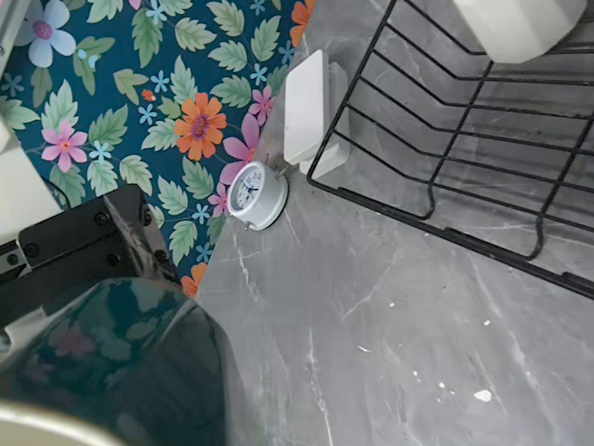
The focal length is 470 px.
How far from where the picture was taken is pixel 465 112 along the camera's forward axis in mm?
509

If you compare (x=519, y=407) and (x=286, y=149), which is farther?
(x=286, y=149)

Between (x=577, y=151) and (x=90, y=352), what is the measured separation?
1.371 feet

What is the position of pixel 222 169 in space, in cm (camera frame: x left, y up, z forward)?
(13.7, 8.9, 83.9)

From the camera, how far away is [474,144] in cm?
48.5

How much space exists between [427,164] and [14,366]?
1.595ft

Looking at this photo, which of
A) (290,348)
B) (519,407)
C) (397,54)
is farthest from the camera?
(397,54)

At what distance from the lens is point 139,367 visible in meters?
0.091

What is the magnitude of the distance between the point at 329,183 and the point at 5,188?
1.416ft

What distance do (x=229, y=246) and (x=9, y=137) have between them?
0.514 metres

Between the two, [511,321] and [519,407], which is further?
[511,321]

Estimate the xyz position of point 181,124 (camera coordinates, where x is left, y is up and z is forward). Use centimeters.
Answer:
(19.6, 15.3, 77.8)

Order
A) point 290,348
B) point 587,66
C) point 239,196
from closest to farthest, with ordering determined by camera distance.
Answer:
1. point 587,66
2. point 290,348
3. point 239,196

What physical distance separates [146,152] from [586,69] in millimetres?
582

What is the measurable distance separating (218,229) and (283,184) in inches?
9.13

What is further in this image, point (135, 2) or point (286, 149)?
point (135, 2)

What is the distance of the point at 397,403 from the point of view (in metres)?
0.442

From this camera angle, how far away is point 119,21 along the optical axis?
27.29 inches

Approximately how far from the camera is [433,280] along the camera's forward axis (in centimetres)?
46.3

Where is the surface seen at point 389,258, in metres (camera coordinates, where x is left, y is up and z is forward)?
(-0.095, -0.037, 0.508)

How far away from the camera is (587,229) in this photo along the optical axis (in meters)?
0.373

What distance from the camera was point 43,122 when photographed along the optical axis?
2.140 feet

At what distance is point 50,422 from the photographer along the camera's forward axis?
0.065m
